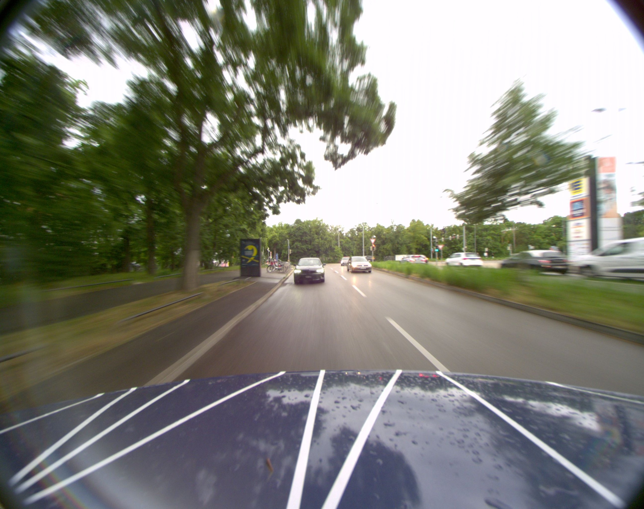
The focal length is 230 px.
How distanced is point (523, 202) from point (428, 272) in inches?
216

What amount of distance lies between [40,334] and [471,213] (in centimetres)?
1303

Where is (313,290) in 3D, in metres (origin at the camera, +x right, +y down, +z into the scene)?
(-0.45, 1.61, 10.73)

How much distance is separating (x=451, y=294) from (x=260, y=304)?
7.32 meters

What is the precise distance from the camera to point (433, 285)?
35.3 ft

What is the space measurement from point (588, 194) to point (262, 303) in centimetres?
2887

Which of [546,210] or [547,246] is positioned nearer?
[546,210]

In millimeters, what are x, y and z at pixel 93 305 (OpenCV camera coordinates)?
(-7000, 1482, 6890)

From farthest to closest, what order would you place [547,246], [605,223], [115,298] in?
[547,246] → [605,223] → [115,298]

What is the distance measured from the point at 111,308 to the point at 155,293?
253cm

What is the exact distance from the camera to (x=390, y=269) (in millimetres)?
19359

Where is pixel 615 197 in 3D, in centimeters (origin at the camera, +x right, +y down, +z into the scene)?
(2565, -518, 1986)

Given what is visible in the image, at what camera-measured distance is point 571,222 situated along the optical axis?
2113 cm

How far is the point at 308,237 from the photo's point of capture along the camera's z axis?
67954mm

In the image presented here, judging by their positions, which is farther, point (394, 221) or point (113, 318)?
point (394, 221)

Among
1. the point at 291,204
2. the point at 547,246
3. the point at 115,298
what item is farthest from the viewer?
the point at 547,246

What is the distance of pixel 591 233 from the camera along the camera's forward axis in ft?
65.1

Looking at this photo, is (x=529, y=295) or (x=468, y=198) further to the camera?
(x=468, y=198)

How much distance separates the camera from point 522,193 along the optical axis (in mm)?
6228

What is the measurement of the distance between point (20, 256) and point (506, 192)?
52.1 ft

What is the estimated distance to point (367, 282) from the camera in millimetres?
13465

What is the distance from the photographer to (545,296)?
6336 mm

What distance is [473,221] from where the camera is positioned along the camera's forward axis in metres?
7.99
